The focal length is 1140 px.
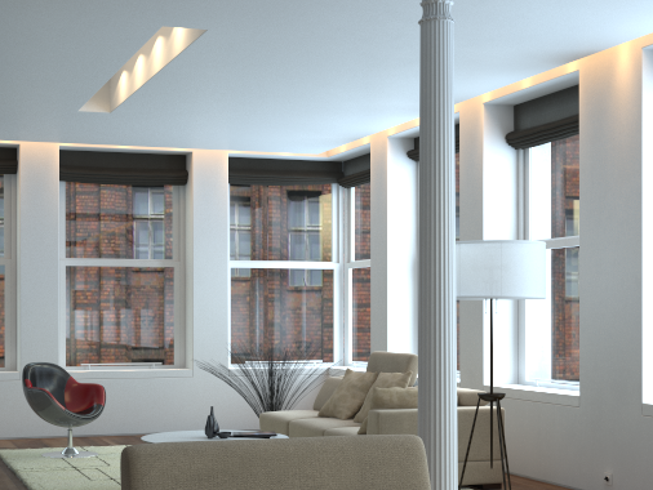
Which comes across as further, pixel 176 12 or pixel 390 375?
pixel 390 375

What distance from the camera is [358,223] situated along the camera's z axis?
12.9m

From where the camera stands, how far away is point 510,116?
32.0 ft

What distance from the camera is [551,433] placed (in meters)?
8.57

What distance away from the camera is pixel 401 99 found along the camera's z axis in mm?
9432

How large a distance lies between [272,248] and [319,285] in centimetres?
69

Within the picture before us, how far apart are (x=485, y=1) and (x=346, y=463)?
4.25 meters

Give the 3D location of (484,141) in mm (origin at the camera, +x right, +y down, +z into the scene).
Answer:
(1294, -849, 9643)

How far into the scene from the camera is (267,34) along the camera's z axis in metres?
7.18

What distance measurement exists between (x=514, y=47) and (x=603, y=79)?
0.85 metres

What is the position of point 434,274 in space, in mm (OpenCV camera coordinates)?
(486, 134, 5253)

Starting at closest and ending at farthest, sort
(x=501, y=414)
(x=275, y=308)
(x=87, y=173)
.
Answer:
1. (x=501, y=414)
2. (x=87, y=173)
3. (x=275, y=308)

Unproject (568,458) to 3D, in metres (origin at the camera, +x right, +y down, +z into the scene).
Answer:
(1.74, 1.55, 8.36)

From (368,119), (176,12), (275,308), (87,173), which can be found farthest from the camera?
(275,308)

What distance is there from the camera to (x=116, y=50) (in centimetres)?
754

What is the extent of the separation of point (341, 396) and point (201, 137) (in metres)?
3.18

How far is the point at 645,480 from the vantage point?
24.8 feet

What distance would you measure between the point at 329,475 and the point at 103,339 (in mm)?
9545

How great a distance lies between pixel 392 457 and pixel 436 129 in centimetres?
265

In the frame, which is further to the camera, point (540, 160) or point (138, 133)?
point (138, 133)

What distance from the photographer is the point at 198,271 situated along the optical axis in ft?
39.8

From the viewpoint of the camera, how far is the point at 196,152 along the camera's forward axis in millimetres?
12211
